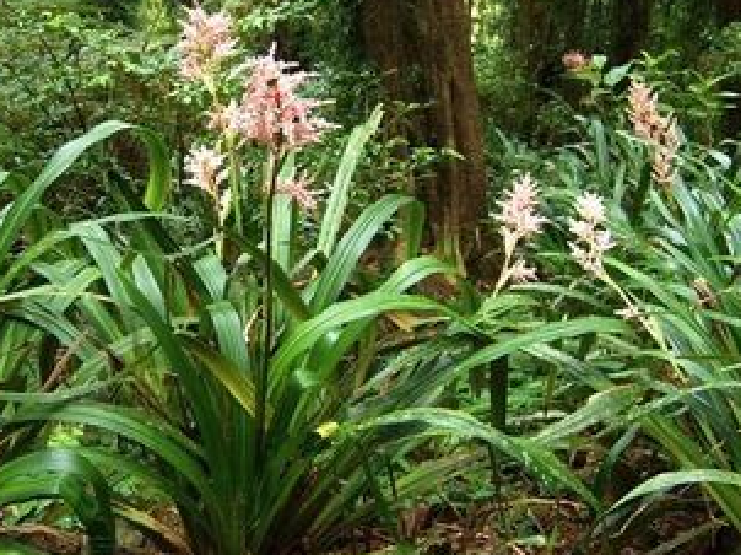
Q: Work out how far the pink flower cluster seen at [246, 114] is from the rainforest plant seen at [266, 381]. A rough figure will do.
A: Just about 41 cm.
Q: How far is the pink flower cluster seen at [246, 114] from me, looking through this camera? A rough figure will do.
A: I'd estimate 160 cm.
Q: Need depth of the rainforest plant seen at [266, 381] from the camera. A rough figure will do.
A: About 172 cm from the camera.
